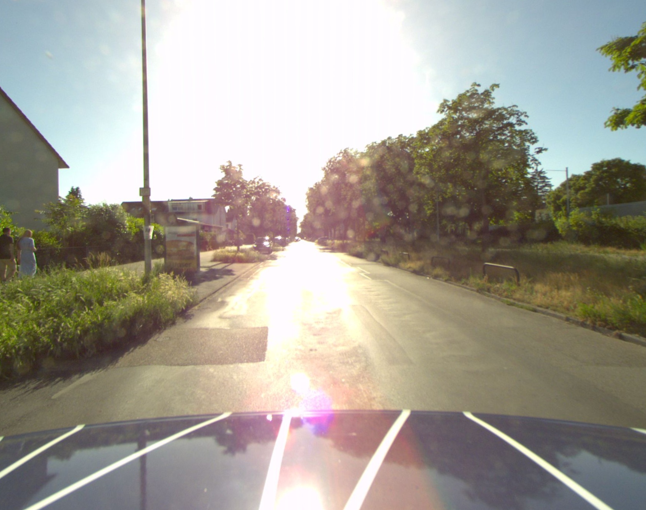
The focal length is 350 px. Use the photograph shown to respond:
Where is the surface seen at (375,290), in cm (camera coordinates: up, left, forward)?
(-105, -154, 1092)

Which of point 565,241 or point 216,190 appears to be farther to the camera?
point 565,241

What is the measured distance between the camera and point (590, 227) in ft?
69.7

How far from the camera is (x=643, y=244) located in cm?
1822

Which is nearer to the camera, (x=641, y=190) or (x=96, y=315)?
(x=96, y=315)

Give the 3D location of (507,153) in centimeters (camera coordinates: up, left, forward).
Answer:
(384, -686, 1367)

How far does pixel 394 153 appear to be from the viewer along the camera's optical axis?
21965 mm

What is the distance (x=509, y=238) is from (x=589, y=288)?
22.0 m

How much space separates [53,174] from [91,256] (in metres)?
7.56

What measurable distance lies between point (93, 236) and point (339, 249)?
83.6ft

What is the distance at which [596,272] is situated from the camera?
9.87 meters

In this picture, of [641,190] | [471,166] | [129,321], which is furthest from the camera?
[641,190]

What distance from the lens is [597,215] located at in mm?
21356

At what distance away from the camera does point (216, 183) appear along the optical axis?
72.4 feet

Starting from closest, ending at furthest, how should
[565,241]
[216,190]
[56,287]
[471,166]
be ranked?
1. [56,287]
2. [471,166]
3. [216,190]
4. [565,241]

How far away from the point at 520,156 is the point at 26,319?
1554 cm

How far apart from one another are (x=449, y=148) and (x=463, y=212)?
78.3ft

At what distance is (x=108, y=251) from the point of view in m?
16.4

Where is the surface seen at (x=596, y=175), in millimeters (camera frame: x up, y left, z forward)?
(8643, -29138, 40142)

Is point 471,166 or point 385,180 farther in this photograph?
point 385,180

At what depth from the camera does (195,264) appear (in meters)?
12.6

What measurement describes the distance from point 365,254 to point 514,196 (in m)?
21.6

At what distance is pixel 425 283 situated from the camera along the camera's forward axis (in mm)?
12798
